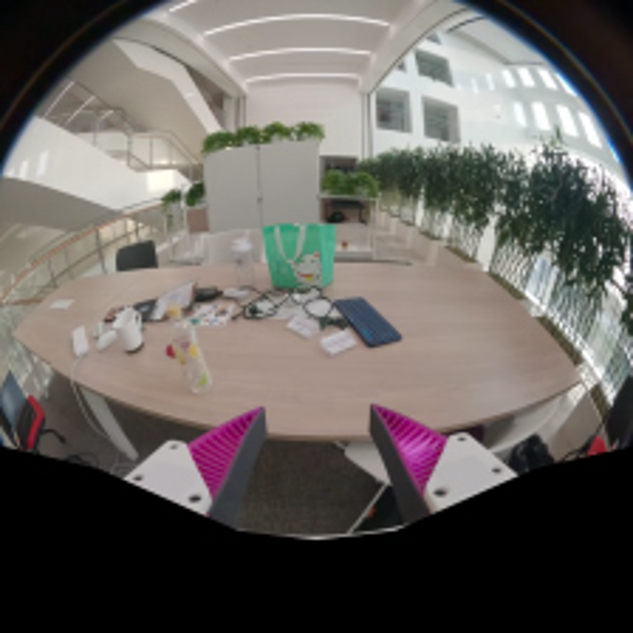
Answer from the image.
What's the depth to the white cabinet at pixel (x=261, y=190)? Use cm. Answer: 294 cm
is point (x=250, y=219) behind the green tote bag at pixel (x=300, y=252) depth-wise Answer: yep
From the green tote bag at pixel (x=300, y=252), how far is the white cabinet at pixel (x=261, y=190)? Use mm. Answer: 2551 mm
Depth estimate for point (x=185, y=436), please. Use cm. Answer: 119 cm
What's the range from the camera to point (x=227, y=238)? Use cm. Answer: 135 cm
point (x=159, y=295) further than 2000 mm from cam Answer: nope
